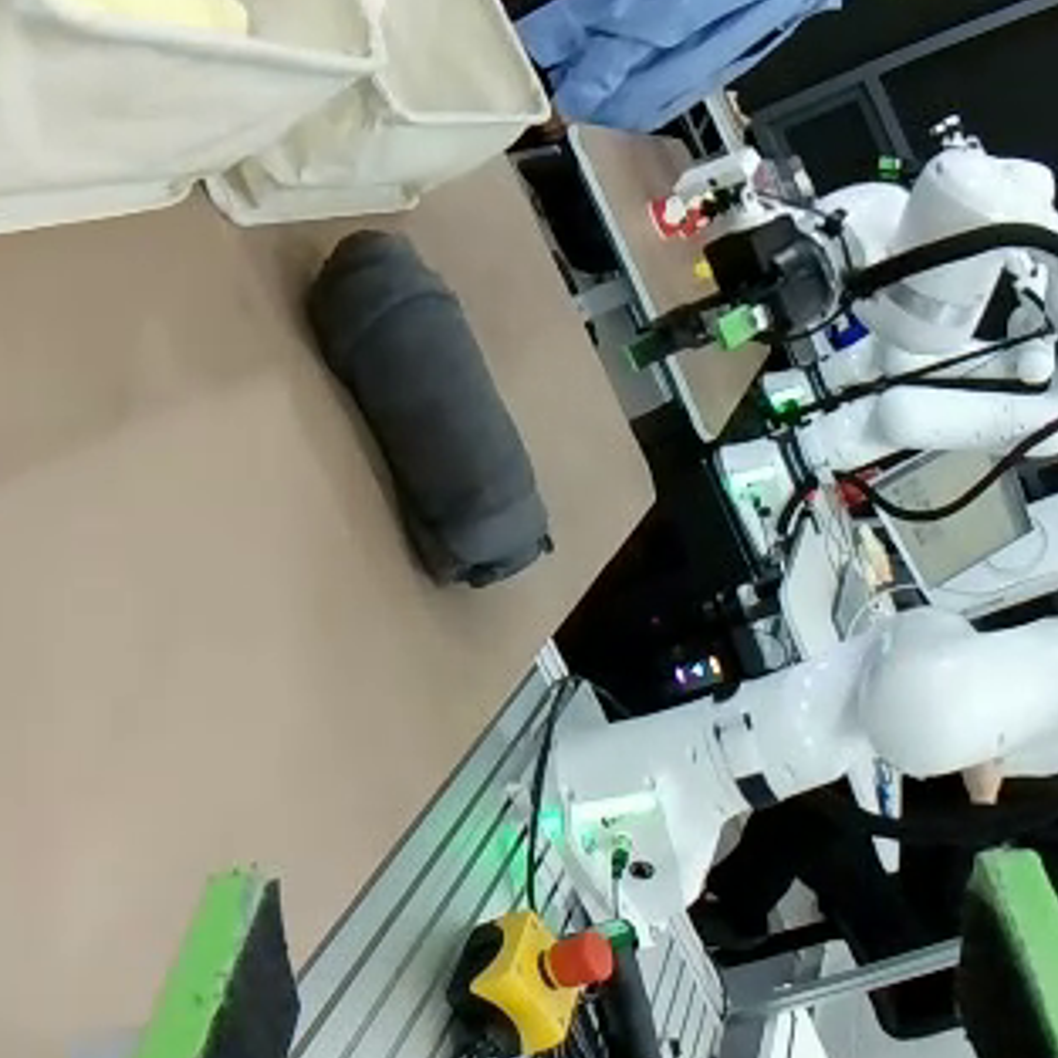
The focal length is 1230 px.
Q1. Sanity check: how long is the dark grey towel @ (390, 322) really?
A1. 21.4 centimetres

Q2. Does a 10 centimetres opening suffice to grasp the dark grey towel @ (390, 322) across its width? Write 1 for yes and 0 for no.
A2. 1

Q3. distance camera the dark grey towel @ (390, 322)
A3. 65.5 centimetres

